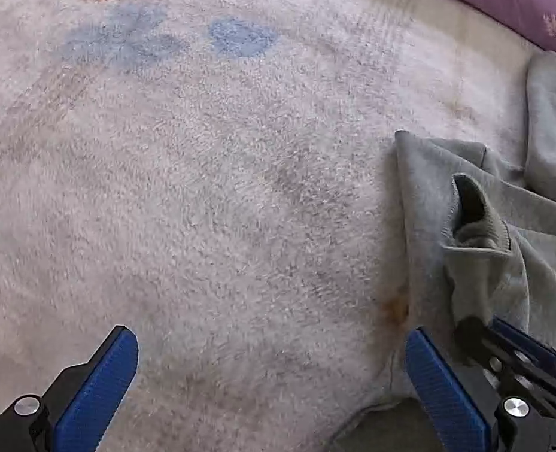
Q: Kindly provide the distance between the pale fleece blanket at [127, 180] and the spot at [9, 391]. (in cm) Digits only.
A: 15.7
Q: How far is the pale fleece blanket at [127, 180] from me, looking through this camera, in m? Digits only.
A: 0.219
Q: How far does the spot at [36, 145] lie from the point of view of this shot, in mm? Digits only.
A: 215
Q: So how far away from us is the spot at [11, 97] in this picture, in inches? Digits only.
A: 8.8
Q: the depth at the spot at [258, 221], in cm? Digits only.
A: 22.4
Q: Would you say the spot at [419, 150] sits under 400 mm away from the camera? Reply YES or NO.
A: YES.
